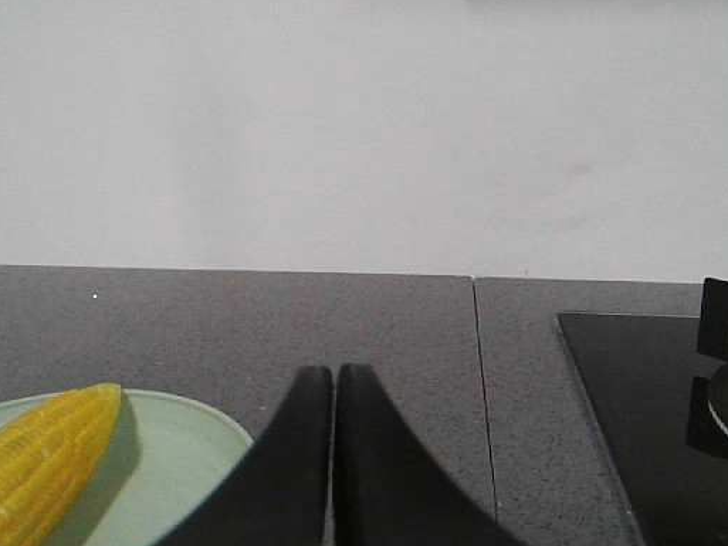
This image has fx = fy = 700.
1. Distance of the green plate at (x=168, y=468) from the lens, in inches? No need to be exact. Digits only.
14
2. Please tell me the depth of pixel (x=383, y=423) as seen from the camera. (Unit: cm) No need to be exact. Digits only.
10
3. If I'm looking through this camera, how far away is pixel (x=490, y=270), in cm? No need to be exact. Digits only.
66
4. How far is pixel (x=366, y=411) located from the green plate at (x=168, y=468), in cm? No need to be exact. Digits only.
28
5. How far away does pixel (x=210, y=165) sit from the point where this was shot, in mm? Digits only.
664
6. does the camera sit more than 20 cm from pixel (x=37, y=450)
yep
